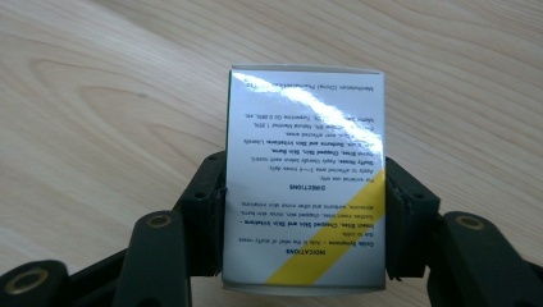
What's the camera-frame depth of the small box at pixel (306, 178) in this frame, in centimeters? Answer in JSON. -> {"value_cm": 6.9}
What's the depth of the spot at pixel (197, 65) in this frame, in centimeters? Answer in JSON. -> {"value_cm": 13.8}
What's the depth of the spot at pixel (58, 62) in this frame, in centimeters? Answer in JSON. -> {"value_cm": 13.7}
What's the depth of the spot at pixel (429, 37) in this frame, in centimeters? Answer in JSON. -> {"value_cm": 14.4}
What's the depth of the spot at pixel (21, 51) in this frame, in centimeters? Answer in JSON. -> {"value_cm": 13.7}
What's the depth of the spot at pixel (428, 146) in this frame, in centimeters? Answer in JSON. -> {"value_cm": 13.7}
